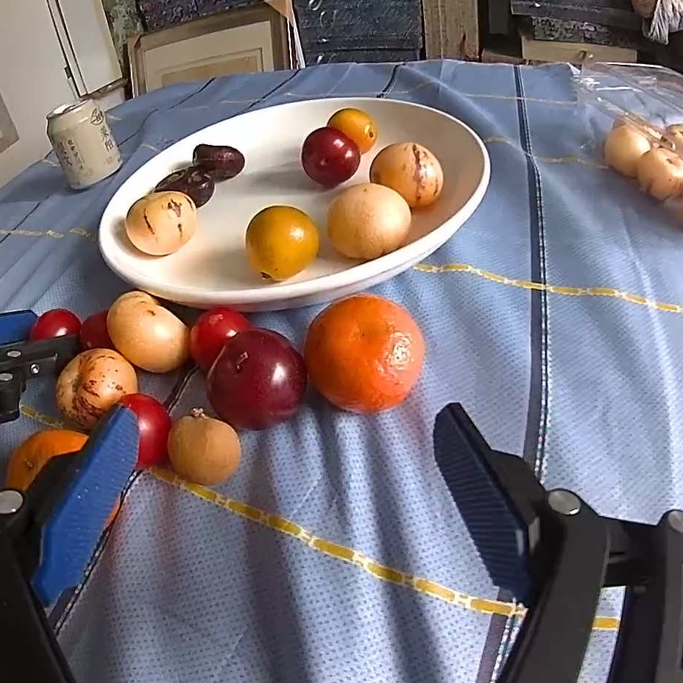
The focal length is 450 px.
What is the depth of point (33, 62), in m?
1.19
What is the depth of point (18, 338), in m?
0.24
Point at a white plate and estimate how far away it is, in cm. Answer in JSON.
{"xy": [211, 271], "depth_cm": 25.9}
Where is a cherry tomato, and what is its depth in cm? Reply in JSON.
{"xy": [216, 324], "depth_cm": 19.7}
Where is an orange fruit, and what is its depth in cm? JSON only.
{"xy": [363, 348], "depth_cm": 15.9}
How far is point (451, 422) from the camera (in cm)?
10.3
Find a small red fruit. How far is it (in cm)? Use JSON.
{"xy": [56, 321], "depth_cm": 21.7}
